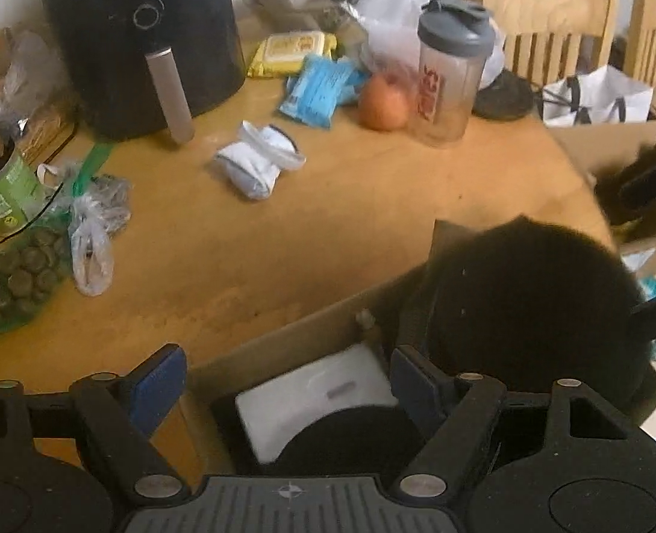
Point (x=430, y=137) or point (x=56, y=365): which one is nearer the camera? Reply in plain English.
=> When point (x=430, y=137) and point (x=56, y=365) are compared by distance to the camera, the closer is point (x=56, y=365).
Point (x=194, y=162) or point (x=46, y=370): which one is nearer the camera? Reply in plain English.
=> When point (x=194, y=162) and point (x=46, y=370) are compared by distance to the camera, the closer is point (x=46, y=370).
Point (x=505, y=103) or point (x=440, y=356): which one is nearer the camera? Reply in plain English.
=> When point (x=505, y=103) and point (x=440, y=356) are compared by distance to the camera, the closer is point (x=440, y=356).
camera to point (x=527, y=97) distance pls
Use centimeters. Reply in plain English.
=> The distance from the camera to point (x=527, y=97) is 60.4 centimeters.
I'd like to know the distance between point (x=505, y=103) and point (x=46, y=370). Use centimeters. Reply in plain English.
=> The actual distance between point (x=505, y=103) and point (x=46, y=370) is close to 68.1 centimeters.
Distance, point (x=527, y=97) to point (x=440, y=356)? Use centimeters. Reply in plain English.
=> A straight line from point (x=527, y=97) to point (x=440, y=356) would be 56.0 centimeters long.
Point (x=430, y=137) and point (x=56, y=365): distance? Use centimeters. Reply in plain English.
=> The straight-line distance between point (x=430, y=137) and point (x=56, y=365) is 51.2 centimeters.
